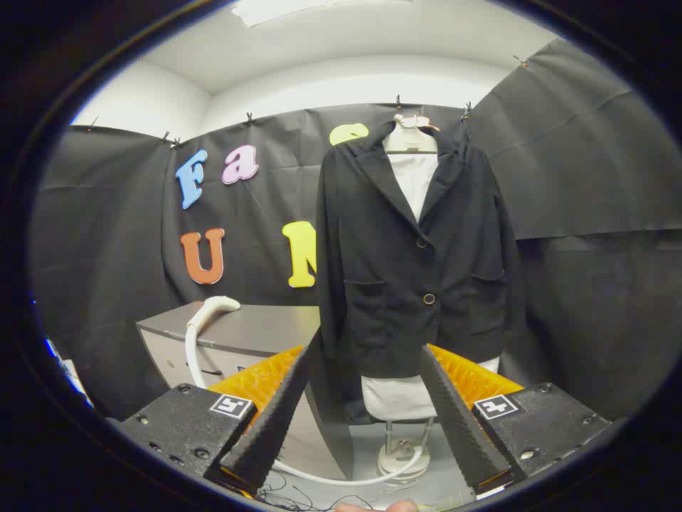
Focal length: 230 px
Judging by eye, the mannequin torso at (411, 174) is 45.3 centimeters from the camera.
Point (256, 181) has a depth from the camera of 94.4 centimeters.
In the real scene, the mannequin torso at (411, 174) and the grey table at (258, 331) are separated by 52.5 centimeters, point to point.
In this image, the depth of the grey table at (258, 331) is roughly 47.2 centimeters.
From where the picture was taken, point (376, 254) is about 44.2 centimeters away.
Point (491, 151) appears at a camera distance of 69.5 centimeters.
Point (331, 247) appears at a camera distance of 49.5 centimeters.
The real-world distance between point (491, 345) and point (373, 287) is approximately 30.2 centimeters.
